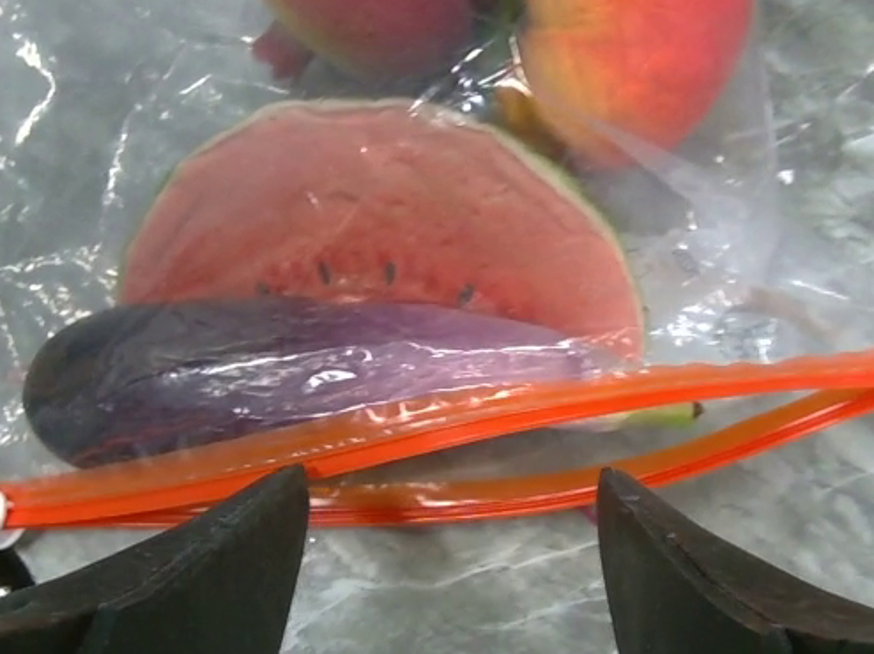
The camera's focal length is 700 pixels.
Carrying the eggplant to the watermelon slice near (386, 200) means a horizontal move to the right in the frame.
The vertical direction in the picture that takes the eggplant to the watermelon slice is up.
